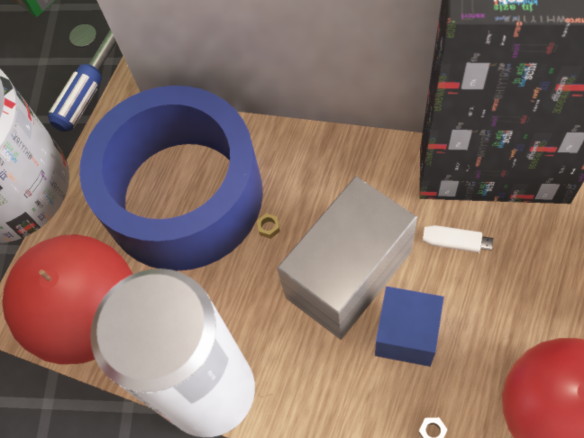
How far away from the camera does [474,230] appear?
1.502 feet

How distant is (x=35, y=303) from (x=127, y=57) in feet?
0.553

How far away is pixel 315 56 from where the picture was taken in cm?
43.5

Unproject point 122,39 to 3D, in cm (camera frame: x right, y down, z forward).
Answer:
(-10.2, -10.8, 45.5)

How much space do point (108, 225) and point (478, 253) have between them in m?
0.217

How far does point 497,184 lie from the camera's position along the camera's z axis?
17.44 inches

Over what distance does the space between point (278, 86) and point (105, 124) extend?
10.8 cm

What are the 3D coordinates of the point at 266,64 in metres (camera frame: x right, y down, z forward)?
(-0.015, -0.092, 0.451)

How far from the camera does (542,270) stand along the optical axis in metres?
0.444

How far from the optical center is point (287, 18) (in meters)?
0.409

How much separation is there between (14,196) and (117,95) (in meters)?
0.117

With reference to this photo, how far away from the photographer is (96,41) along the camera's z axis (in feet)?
1.790

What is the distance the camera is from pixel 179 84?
1.605ft

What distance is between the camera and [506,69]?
1.122 feet
